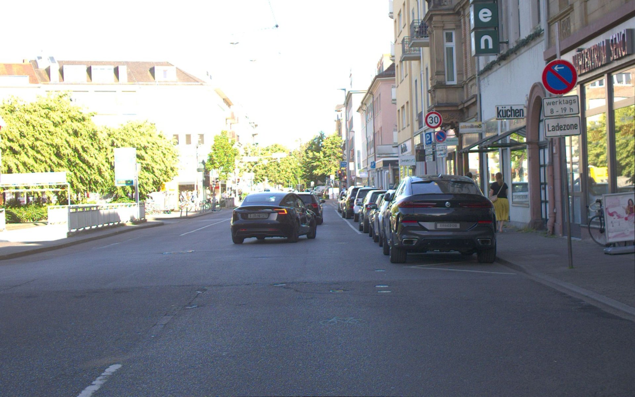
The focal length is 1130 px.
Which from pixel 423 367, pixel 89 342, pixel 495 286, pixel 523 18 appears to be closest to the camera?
pixel 423 367

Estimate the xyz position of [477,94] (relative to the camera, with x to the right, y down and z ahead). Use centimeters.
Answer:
(623, -381, 4363)

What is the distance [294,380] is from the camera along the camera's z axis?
29.3ft

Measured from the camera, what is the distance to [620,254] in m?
21.0

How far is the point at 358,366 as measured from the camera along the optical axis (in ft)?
31.2

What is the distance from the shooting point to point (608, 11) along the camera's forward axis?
23925mm

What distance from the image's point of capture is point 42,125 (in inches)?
2663

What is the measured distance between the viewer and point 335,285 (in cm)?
1740

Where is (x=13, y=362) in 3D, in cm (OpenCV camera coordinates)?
(-273, 151, 1026)

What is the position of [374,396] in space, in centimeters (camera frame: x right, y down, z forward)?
(43, 146, 826)

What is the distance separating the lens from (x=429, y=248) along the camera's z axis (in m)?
20.7

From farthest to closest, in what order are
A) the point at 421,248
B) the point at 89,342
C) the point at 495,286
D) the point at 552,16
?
the point at 552,16 → the point at 421,248 → the point at 495,286 → the point at 89,342

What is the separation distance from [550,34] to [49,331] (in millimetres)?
19924

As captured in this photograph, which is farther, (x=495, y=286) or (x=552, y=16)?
(x=552, y=16)

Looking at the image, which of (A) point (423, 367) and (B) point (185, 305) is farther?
(B) point (185, 305)

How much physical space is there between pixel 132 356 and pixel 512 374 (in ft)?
11.4

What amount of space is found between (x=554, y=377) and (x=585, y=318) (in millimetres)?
3848

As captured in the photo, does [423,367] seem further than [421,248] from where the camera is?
No

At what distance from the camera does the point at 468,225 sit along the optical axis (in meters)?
20.5

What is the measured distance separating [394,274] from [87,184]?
54.8m

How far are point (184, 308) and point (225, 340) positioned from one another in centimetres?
313

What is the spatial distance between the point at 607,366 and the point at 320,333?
3267mm

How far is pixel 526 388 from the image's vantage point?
8.55m
